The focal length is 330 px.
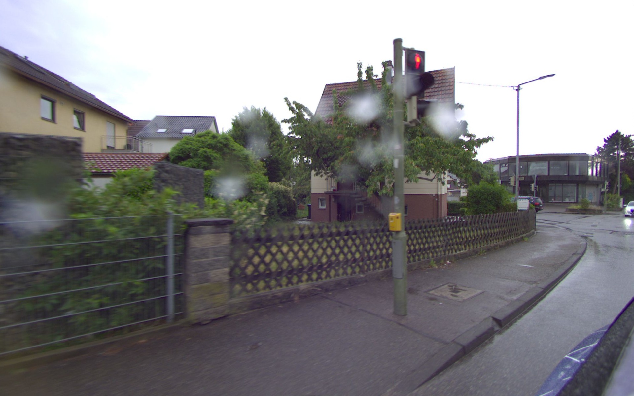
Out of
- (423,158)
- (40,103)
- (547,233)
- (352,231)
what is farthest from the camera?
(40,103)

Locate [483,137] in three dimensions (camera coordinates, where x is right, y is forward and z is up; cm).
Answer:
(595, 1139, 189)

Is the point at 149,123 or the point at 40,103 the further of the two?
the point at 149,123

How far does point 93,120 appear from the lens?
2289 cm

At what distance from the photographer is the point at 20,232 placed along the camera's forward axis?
3046 mm

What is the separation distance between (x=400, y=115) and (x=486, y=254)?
18.4ft

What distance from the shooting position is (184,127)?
3630 centimetres

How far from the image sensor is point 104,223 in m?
3.17

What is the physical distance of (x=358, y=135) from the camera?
1375 centimetres

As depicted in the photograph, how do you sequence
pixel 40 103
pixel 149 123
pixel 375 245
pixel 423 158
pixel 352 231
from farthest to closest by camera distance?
pixel 149 123 → pixel 40 103 → pixel 423 158 → pixel 375 245 → pixel 352 231

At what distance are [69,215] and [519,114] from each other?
23.5 meters

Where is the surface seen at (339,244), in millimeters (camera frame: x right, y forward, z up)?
(725, 9010, -1333)

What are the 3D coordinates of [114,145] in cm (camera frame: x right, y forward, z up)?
(-1557, 2577, 369)

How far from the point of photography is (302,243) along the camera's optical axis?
9.40 meters

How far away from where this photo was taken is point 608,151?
2258 inches

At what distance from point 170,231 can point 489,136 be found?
11148 millimetres

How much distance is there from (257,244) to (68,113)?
18.5 m

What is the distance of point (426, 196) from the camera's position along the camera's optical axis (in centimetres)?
1710

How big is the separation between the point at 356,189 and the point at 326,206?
210 centimetres

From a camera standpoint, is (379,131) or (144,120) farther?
(144,120)

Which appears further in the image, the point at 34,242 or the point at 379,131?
the point at 379,131

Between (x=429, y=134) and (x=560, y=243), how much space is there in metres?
5.38

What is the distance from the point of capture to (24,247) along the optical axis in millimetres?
3054
